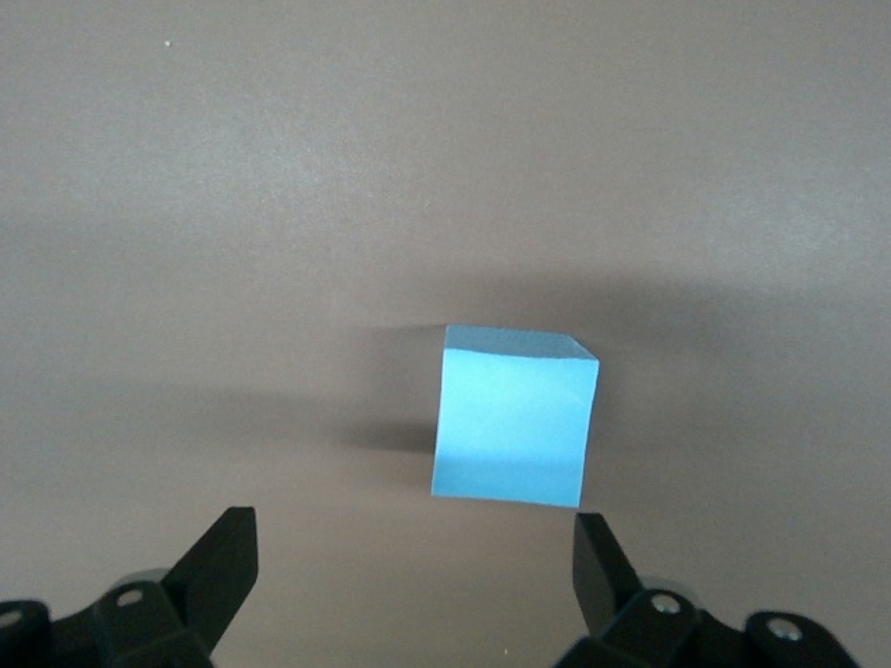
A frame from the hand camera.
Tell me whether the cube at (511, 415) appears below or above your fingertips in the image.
above
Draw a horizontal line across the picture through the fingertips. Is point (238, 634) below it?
yes
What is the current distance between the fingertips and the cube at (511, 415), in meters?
0.062
